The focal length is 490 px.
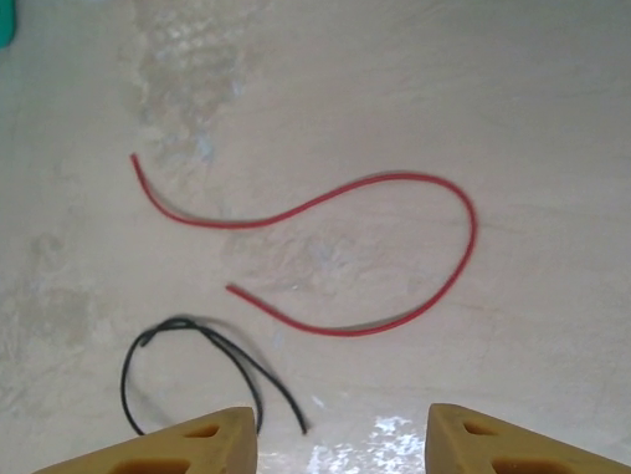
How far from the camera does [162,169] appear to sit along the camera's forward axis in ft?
1.098

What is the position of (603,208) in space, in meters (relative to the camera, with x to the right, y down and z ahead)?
(0.144, -0.014, 0.238)

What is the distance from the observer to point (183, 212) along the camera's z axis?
12.88 inches

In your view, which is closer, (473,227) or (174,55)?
(473,227)

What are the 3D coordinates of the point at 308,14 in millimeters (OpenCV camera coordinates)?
(-4, -135, 300)

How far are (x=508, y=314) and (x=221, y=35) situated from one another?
0.806 ft

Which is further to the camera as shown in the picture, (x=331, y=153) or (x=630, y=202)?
(x=331, y=153)

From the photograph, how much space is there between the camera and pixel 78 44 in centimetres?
36.6

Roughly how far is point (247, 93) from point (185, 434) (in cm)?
26.5

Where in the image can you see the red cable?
(472, 223)

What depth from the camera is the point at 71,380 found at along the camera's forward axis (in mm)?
356

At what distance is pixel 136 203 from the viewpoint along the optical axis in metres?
0.342

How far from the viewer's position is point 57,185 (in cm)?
36.8

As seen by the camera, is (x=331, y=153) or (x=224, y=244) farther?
(x=224, y=244)

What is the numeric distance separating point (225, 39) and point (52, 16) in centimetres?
15.3

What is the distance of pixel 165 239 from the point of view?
13.05 inches

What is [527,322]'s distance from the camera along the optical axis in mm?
248

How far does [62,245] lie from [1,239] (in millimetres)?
62
